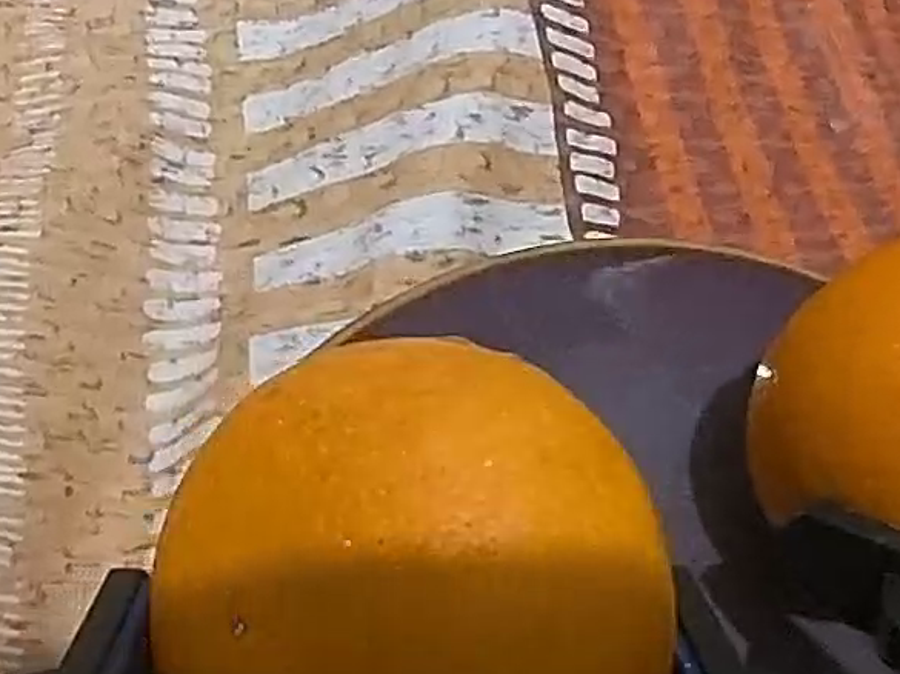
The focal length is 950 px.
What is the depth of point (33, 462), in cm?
15.7
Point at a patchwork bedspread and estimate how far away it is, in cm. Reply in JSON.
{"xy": [20, 2], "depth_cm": 21.3}
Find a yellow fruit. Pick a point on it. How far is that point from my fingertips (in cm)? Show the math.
Where the fingertips would meet: pixel (404, 591), depth ≈ 13.1 cm
Yellow fruit: pixel (414, 591), depth ≈ 8.6 cm
Forward = object depth − fingertip depth = 8.6 − 13.1 = -4.5 cm
Right of the fingertips ≈ 0.1 cm
Down from the fingertips ≈ -1.2 cm
Distance = √(forward² + right² + down²) = √((-4.5)² + 0.1² + (-1.2)²) = 4.7 cm
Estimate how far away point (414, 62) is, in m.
0.214
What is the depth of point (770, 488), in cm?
14.4
